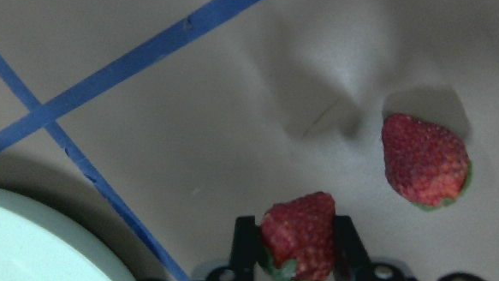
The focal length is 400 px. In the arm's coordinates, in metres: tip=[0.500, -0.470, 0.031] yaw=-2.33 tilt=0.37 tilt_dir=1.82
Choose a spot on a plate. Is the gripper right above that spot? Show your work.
Plate: at (45, 259)
Where the gripper would land: (303, 187)
Gap right in the picture ~ -0.160 m
Gap up in the picture ~ -0.070 m
Picture right, in the arm's axes = (cos(yaw), sin(yaw)) = (cos(-2.33), sin(-2.33)) = (-0.688, -0.725)
Picture up, in the arm's axes = (-sin(yaw), cos(yaw)) = (0.725, -0.688)
Move = gap right * picture right + gap up * picture up = -0.160 * (-0.688, -0.725) + (-0.070) * (0.725, -0.688) = (0.059, 0.164) m
Goal = tip + move = (0.500, -0.470) + (0.059, 0.164) = (0.559, -0.306) m
Length of the move = sqrt(0.059**2 + 0.164**2) = 0.174 m
Lined up (within 0.02 m)? 0.174 >= 0.02, so no
